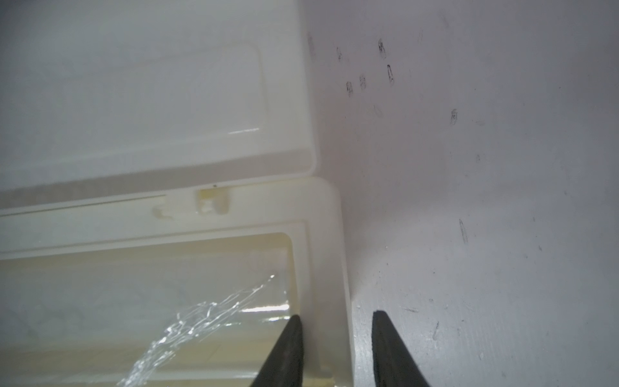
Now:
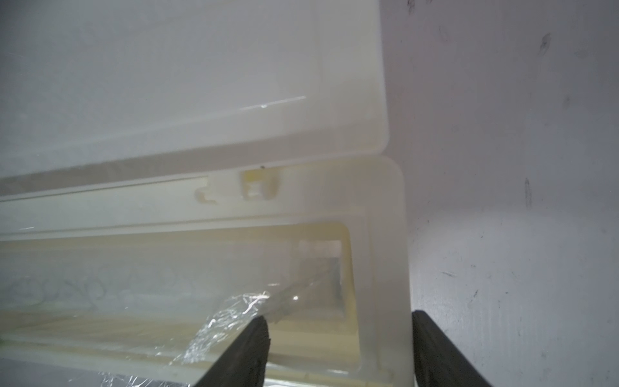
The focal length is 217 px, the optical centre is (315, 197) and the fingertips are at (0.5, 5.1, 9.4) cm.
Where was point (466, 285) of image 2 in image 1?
[428, 318]
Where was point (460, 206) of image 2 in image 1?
[408, 247]
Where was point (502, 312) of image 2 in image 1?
[462, 339]
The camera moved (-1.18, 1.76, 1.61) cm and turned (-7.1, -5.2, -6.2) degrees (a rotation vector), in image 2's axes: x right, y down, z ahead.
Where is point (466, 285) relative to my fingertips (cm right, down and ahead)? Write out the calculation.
Match in image 1: (428, 318)
Lens distortion: small
Without the rotation = (428, 318) rotated by (7.1, 5.2, 6.2) degrees = (434, 302)
Shift in x = 434 - 466 = -32 px
Pixels from centre = 434 - 315 = 119 px
Depth = (focal length · move right - pixels from centre · move ahead) / shift = (217 · (-1.18) - 119 · 1.61) / (-32) = (-256.06 - 191.59) / (-32) = -447.65 / (-32) = 14.0 cm
Right of the camera ≈ 9.8 cm
Down from the camera ≈ 5.3 cm
From the fingertips = (right, down, depth) - fingertips = (9.8, 5.3, 14.0) - (0.5, 5.1, 9.4) = (9.3, 0.2, 4.6) cm
Would the fingertips close on that exact spot? no
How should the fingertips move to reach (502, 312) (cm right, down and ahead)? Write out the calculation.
Match in image 1: (462, 339)
Lens distortion: small
Without the rotation = (462, 339) rotated by (7.1, 5.2, 6.2) degrees = (465, 326)
Shift in x = 465 - 502 = -37 px
Pixels from centre = 465 - 315 = 150 px
Depth = (focal length · move right - pixels from centre · move ahead) / shift = (217 · (-1.18) - 150 · 1.61) / (-37) = (-256.06 - 241.5) / (-37) = -497.56 / (-37) = 13.4 cm
Right of the camera ≈ 11.5 cm
Down from the camera ≈ 6.6 cm
From the fingertips = (right, down, depth) - fingertips = (11.5, 6.6, 13.4) - (0.5, 5.1, 9.4) = (11.0, 1.5, 4.0) cm
Would the fingertips close on that exact spot? no
